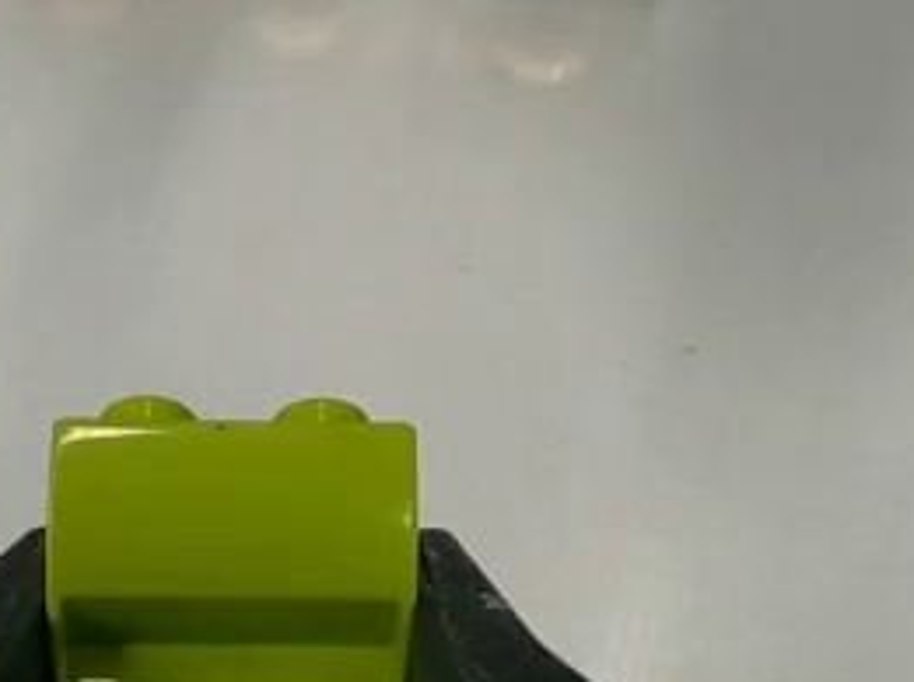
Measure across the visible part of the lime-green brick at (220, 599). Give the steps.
Actual span ≈ 3.1 cm
Edge pixels: (47, 599), (411, 599)
Apparent span = 411 - 47 = 364 px
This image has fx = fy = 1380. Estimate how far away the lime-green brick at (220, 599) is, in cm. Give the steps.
Depth = focal length × actual span / apparent span = 1380 × 3.1 / 364 = 11.8 cm
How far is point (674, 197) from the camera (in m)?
0.398
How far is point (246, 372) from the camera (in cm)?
39.2
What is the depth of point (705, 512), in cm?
34.7
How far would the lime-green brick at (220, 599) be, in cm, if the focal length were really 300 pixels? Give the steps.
Depth = focal length × actual span / apparent span = 300 × 3.1 / 364 = 2.6 cm
